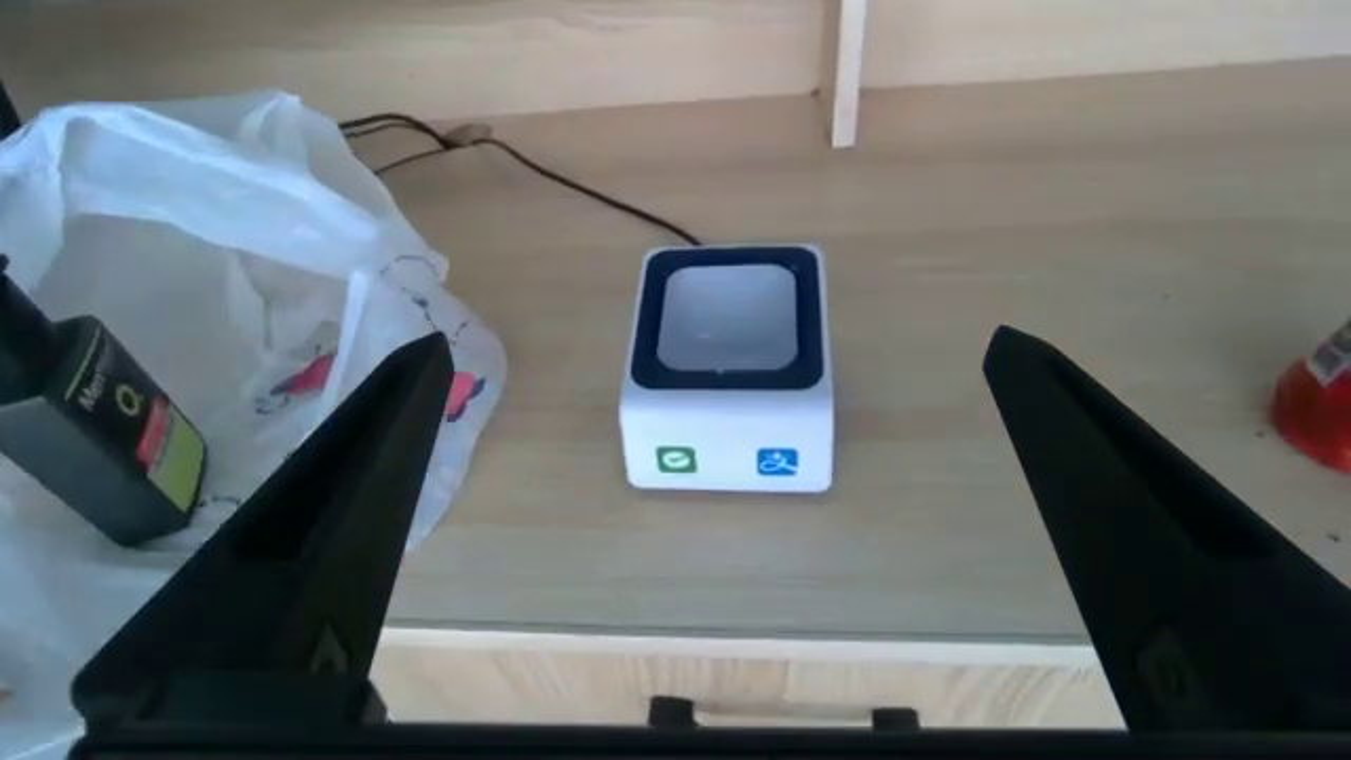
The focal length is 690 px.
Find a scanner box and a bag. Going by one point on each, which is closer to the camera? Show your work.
Scanner box: at (729, 391), depth ≈ 29.9 cm
Bag: at (233, 191), depth ≈ 37.8 cm
Compare the depths: 29.9 < 37.8
Closer to the camera: scanner box
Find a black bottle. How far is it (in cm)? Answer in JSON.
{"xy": [106, 423], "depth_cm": 30.9}
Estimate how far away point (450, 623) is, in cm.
30.9
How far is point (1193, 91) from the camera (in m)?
0.55
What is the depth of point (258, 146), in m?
0.39
